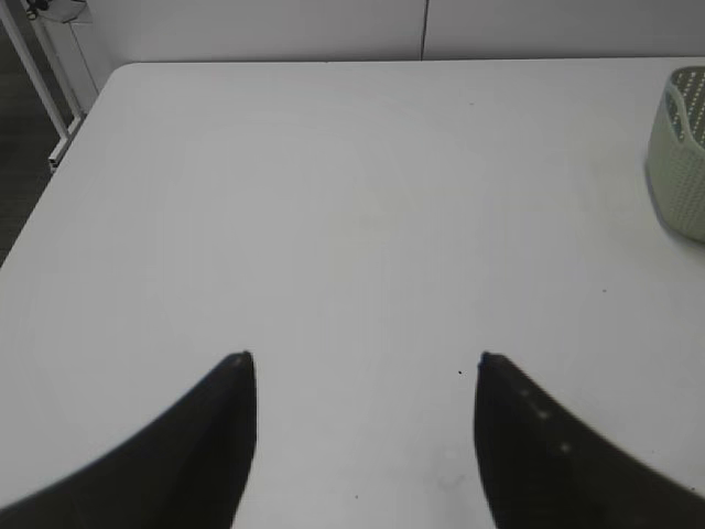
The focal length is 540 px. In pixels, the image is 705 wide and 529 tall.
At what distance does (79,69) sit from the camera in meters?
1.063

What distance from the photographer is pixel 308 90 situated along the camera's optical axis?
58.8 centimetres

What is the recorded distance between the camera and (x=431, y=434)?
0.335 m

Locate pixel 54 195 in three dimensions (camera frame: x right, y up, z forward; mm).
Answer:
(-265, 45, 485)

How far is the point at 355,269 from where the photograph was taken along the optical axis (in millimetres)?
421

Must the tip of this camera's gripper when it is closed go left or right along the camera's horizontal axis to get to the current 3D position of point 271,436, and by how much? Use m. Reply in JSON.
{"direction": "left", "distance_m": 0.053}

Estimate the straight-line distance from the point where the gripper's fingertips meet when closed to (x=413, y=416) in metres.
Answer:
0.237

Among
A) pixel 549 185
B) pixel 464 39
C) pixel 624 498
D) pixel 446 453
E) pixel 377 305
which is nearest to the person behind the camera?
pixel 624 498

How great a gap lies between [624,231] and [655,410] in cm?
15.2

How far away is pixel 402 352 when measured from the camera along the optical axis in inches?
14.64

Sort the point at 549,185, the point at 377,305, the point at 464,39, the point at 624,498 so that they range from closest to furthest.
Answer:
the point at 624,498 → the point at 377,305 → the point at 549,185 → the point at 464,39

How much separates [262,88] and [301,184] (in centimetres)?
16.6

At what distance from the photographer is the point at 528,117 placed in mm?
545

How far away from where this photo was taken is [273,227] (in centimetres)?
45.4

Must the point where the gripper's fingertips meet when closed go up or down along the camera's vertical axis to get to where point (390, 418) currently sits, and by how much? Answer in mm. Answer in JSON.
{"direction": "down", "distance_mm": 73}

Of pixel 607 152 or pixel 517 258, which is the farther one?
pixel 607 152

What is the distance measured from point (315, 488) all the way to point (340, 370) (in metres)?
0.075

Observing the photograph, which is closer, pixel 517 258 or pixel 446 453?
pixel 446 453

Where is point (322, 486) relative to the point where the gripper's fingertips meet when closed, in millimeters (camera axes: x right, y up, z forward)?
(-20, -104, 197)

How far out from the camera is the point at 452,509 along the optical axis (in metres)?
0.307

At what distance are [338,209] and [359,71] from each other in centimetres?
22.3

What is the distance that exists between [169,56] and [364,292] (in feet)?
1.343

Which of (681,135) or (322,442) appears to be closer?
(322,442)

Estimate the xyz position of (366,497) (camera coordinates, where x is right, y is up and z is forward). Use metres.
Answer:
(0.008, -0.144, 0.313)

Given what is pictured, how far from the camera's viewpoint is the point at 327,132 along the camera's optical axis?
537 mm

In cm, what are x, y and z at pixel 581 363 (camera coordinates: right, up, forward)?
(15.2, -7.8, 36.3)

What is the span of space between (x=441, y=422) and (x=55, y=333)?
277 millimetres
